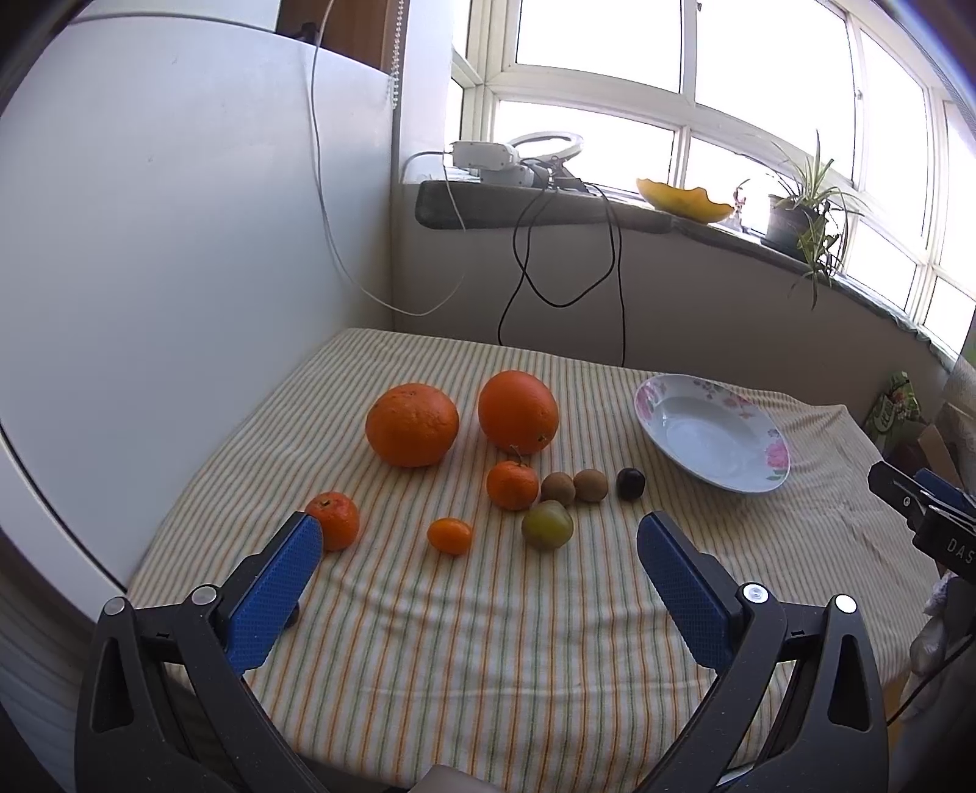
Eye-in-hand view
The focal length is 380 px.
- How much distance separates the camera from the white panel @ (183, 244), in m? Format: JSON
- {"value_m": 0.200}
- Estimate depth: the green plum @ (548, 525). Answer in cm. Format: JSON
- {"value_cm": 22.2}
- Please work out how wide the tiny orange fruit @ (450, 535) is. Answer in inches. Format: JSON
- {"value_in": 1.1}
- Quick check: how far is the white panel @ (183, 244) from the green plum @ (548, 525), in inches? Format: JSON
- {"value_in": 13.2}
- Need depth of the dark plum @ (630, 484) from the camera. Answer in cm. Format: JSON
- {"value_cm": 26.8}
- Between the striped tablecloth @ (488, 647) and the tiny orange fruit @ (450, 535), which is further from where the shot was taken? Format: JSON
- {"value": "tiny orange fruit"}
